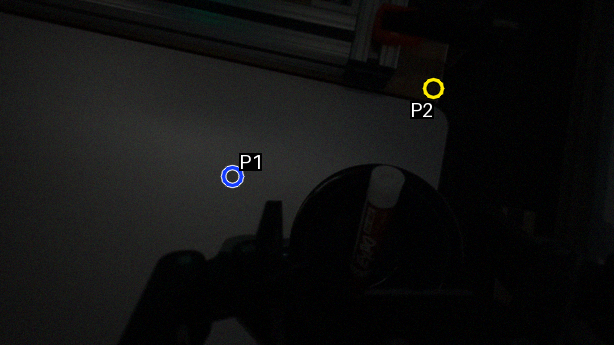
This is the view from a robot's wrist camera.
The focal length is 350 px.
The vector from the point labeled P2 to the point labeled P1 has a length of 19.3 centimetres.
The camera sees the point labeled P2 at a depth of 31.2 centimetres.
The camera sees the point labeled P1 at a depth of 30.0 centimetres.
